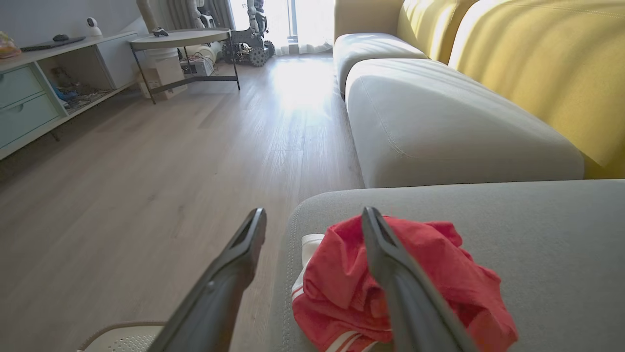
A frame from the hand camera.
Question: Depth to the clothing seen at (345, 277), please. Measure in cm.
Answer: About 23.8 cm.

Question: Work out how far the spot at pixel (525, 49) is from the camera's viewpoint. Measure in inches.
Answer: About 32.7 in.

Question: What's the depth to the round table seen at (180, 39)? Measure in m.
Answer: About 1.803 m.

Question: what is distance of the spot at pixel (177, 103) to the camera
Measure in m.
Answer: About 1.999 m.

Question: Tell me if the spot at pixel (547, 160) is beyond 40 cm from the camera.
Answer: Yes.

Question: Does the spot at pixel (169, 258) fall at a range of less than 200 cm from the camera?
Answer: Yes.

